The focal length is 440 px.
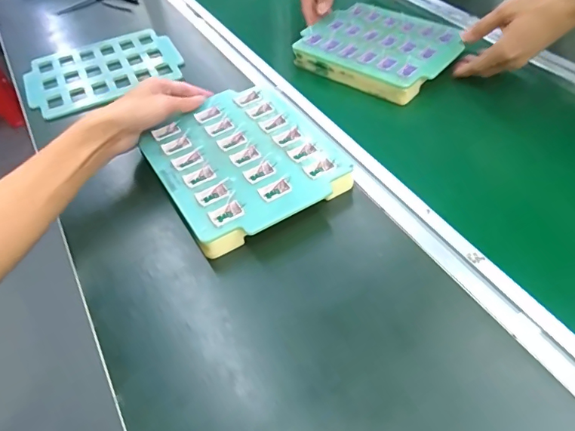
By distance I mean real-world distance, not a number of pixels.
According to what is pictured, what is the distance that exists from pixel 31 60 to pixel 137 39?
16.7 cm

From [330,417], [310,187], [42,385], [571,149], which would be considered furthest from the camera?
[42,385]

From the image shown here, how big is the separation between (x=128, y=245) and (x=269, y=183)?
16.1 cm

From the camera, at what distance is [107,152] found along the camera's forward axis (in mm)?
477

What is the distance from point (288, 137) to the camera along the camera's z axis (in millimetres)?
500

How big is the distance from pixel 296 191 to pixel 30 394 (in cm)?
99.5

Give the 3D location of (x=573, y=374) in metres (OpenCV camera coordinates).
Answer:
(0.222, 0.123, 0.335)

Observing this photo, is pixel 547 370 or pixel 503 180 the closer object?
pixel 547 370

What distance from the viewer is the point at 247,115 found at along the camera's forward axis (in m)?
0.530

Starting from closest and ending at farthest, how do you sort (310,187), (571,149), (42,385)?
(310,187), (571,149), (42,385)

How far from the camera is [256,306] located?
0.392m

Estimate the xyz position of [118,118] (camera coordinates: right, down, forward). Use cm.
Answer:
(-17.7, -10.2, 46.6)

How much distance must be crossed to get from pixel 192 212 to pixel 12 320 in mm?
925

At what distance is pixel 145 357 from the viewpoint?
366 mm

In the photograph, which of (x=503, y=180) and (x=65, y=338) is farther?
(x=65, y=338)

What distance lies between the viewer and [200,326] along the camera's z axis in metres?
0.378

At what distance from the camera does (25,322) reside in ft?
3.611

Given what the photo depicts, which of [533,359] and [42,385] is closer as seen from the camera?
[533,359]

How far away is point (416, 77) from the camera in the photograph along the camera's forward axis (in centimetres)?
59.1

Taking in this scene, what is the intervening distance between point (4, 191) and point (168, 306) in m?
0.184

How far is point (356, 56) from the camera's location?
63.5 cm

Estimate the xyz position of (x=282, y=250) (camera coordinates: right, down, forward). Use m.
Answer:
(-0.005, 0.035, 0.438)

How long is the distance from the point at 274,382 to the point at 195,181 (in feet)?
0.736
